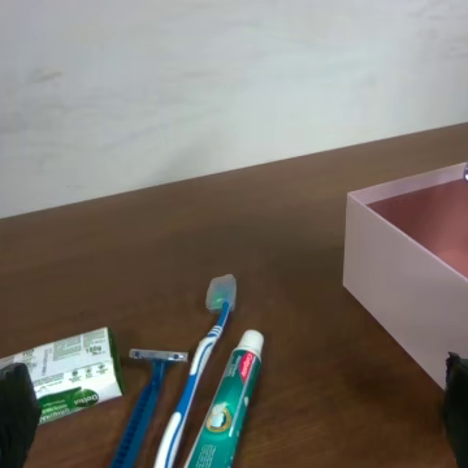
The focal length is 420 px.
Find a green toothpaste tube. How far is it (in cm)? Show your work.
Location: (213, 449)
Edge pixels: (215, 396), (246, 409)
Size in pixels = sqrt((246 - 215)^2 + (409 - 396)^2) = 34 px
Physical size: about 2.1 cm
Depth = focal length * physical size / size in pixels = 420 * 2.1 / 34 = 25.9 cm
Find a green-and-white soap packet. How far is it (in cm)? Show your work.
Location: (73, 364)
Edge pixels: (47, 344), (70, 412)
Size in pixels = sqrt((70 - 47)^2 + (412 - 344)^2) = 72 px
Physical size: about 5.3 cm
Depth = focal length * physical size / size in pixels = 420 * 5.3 / 72 = 30.9 cm
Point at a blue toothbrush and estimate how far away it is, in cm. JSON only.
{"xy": [222, 285], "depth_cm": 37.9}
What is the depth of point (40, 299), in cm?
41.2
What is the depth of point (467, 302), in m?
0.24
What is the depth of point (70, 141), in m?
0.56
